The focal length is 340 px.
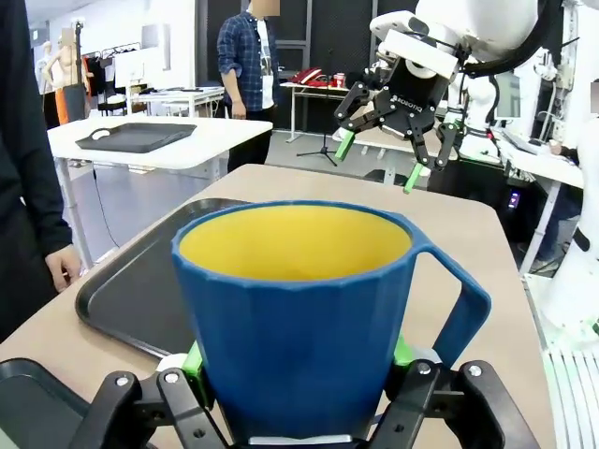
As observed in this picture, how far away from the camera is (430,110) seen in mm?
386

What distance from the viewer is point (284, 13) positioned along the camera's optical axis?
13.212 feet

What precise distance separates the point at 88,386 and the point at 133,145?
872mm

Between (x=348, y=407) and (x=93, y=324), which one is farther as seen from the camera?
(x=93, y=324)

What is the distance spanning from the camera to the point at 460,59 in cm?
35.6

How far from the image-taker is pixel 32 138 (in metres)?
0.420

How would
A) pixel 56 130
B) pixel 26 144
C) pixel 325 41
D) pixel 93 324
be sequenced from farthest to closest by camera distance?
pixel 325 41 > pixel 56 130 > pixel 26 144 > pixel 93 324

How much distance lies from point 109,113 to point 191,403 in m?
4.480

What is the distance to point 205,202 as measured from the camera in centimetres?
59.8

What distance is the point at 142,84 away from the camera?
376.7 cm

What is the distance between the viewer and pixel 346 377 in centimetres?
8.5

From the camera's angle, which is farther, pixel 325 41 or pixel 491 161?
pixel 325 41

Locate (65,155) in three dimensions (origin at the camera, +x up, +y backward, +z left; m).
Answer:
(0.270, -0.993, 0.838)

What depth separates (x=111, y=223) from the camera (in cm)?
229.6

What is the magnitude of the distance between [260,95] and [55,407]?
6.810 feet

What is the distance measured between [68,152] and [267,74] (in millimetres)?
1402

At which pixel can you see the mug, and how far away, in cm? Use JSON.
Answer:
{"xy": [299, 310], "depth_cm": 7.3}

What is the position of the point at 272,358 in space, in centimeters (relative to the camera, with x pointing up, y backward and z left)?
(-3.1, -7.9, 0.6)
